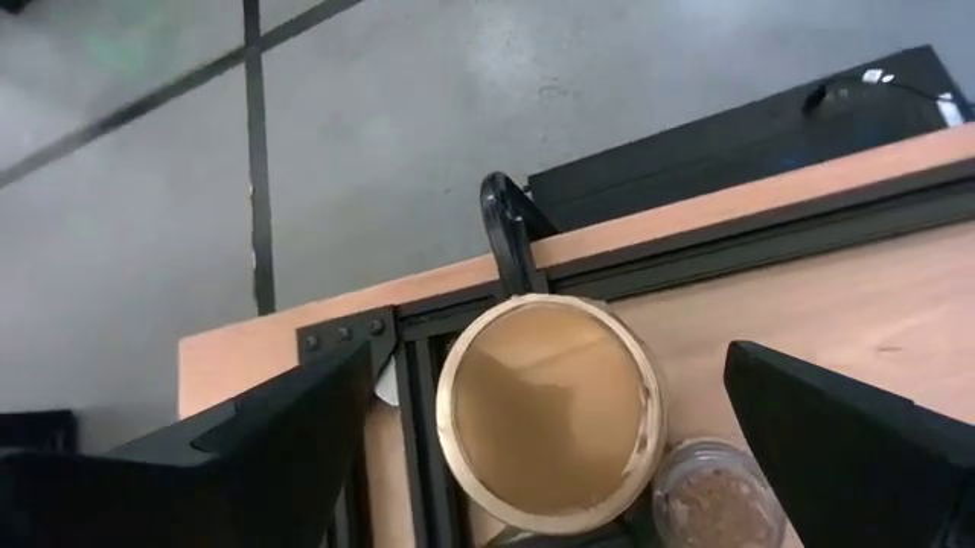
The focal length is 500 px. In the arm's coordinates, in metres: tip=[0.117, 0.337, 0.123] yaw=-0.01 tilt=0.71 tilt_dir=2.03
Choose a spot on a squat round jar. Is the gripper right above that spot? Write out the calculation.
Squat round jar: pixel (719, 492)
Going straight down, the gripper lands at: (562, 373)
Error right in the picture ≈ 0.037 m
Error up in the picture ≈ -0.035 m
Picture right, in the arm's axes = (cos(yaw), sin(yaw)) = (cos(-0.01), sin(-0.01)) = (1.000, -0.010)
Picture up, in the arm's axes = (-sin(yaw), cos(yaw)) = (0.010, 1.000)
Move = error right × picture right + error up × picture up = 0.037 × (1.000, -0.010) + (-0.035) × (0.010, 1.000) = (0.037, -0.035) m
Goal = tip + move = (0.117, 0.337) + (0.037, -0.035) = (0.154, 0.302) m
Distance to move = √(0.037² + (-0.035)²) = 0.051 m
Lined up (within 0.02 m)? 0.051 ≥ 0.02, so no
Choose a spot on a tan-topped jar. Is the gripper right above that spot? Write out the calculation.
Tan-topped jar: pixel (550, 411)
Going straight down, the gripper lands at: (562, 373)
Error right in the picture ≈ -0.004 m
Error up in the picture ≈ -0.010 m
Picture right, in the arm's axes = (cos(yaw), sin(yaw)) = (cos(-0.01), sin(-0.01)) = (1.000, -0.010)
Picture up, in the arm's axes = (-sin(yaw), cos(yaw)) = (0.010, 1.000)
Move = error right × picture right + error up × picture up = -0.004 × (1.000, -0.010) + (-0.010) × (0.010, 1.000) = (-0.004, -0.010) m
Goal = tip + move = (0.117, 0.337) + (-0.004, -0.010) = (0.113, 0.327) m
Distance to move = √((-0.004)² + (-0.010)²) = 0.011 m
Lined up (within 0.02 m)? 0.011 < 0.02, so yes
